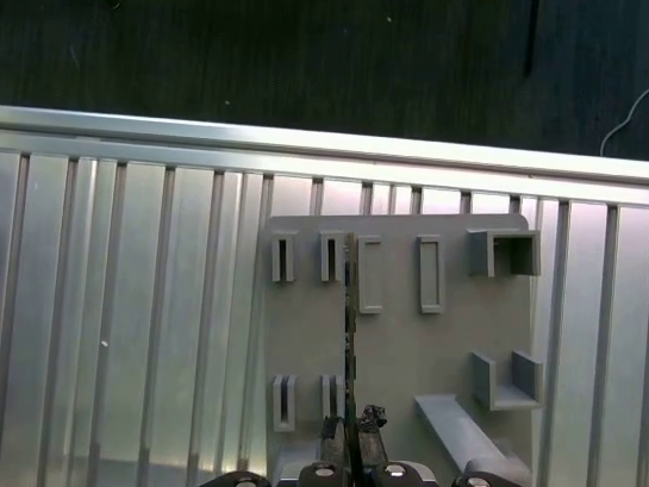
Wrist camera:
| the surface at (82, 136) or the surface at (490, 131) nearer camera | surface at (82, 136) |
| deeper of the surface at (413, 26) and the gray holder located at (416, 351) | surface at (413, 26) |
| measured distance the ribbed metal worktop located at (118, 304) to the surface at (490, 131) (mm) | 1057 |
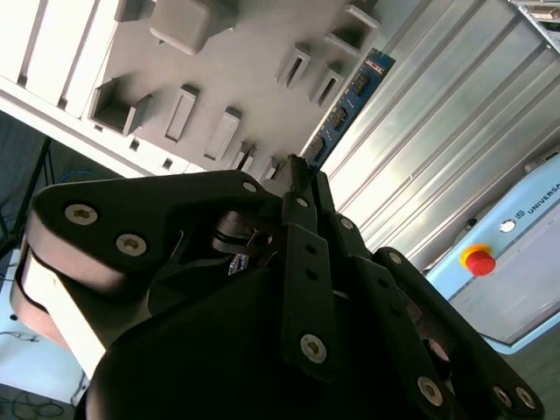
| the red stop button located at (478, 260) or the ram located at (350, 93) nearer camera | ram |
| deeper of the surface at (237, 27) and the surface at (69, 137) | surface at (69, 137) |
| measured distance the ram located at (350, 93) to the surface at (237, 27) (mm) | 209 |
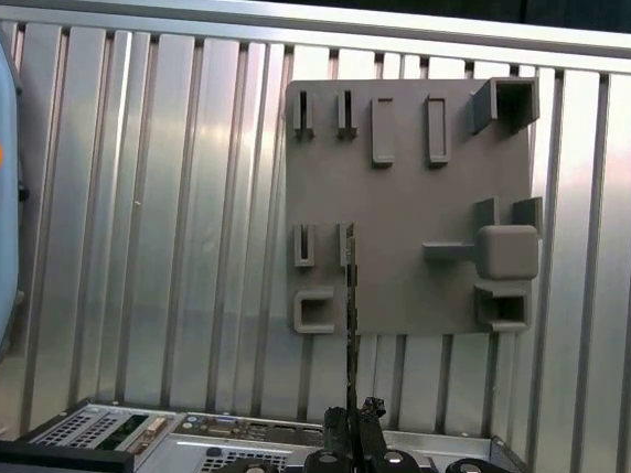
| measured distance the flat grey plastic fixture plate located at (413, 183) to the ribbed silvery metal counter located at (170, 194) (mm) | 208 |
